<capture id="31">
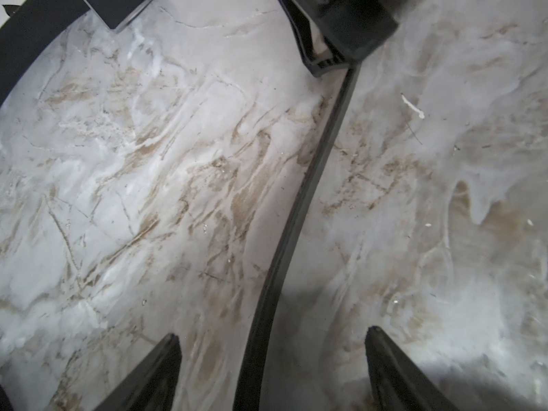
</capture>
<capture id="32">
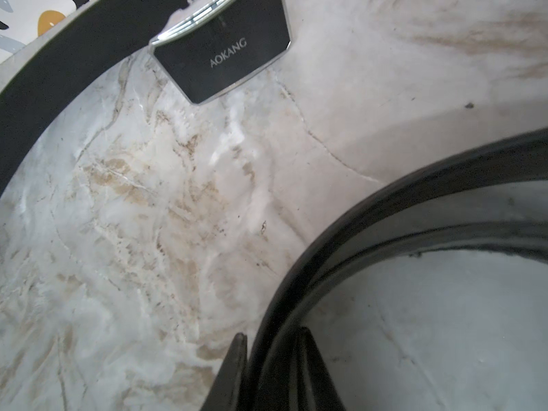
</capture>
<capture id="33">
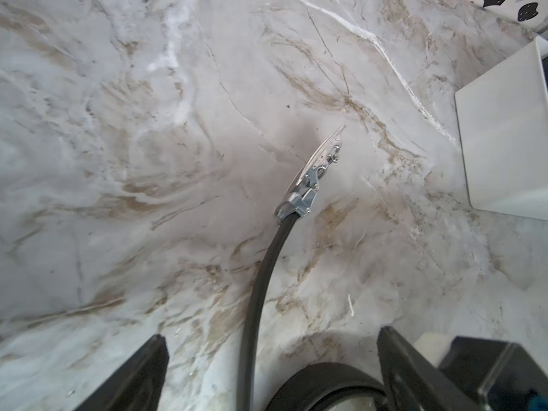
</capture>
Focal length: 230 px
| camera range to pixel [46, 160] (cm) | 15 |
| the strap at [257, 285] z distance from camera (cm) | 17 |
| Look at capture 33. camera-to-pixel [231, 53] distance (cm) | 21 |
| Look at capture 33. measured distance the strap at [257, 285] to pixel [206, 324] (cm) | 4 |
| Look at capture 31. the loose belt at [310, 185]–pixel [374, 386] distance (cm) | 9 |
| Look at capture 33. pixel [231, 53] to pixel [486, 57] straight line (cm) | 40 |
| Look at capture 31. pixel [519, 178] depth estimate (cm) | 11 |
